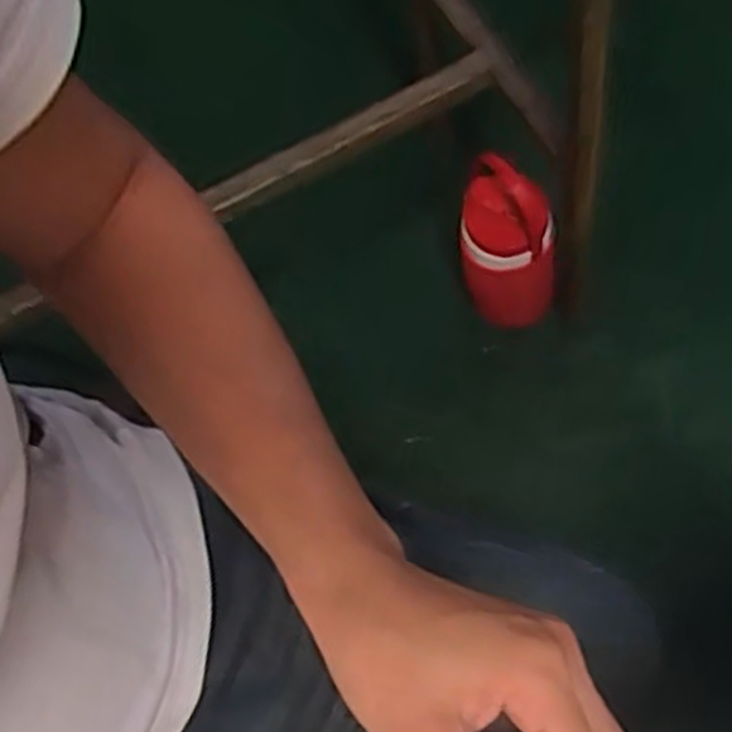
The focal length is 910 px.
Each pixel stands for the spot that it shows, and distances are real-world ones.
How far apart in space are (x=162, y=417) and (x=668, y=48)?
1.33 m

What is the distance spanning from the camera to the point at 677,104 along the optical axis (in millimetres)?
1610

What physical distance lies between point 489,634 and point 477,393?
1098 millimetres

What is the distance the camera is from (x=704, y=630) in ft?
3.99

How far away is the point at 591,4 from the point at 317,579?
27.59 inches

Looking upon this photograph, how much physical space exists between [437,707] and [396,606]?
3.4 centimetres

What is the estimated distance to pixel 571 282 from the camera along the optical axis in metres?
1.32

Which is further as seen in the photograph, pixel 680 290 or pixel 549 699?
pixel 680 290

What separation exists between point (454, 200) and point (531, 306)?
187 millimetres

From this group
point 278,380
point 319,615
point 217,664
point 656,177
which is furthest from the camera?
point 656,177

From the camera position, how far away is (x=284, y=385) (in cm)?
35.9

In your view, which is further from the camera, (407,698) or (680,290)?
(680,290)

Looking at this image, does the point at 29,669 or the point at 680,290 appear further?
the point at 680,290

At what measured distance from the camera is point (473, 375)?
4.474ft

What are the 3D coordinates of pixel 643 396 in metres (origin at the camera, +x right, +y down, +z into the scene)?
(0.396, 0.042, 1.273)

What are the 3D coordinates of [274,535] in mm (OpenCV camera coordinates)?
(-31, 60, 322)

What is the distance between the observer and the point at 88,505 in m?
0.44

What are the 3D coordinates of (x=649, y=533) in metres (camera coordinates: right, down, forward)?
(0.405, 0.235, 1.243)

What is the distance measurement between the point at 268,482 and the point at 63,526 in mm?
137

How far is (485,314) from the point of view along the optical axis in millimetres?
1368

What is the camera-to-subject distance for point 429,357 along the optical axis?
139.0 centimetres

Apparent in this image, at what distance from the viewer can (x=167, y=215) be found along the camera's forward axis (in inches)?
14.99

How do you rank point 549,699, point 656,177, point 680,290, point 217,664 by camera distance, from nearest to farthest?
1. point 549,699
2. point 217,664
3. point 680,290
4. point 656,177
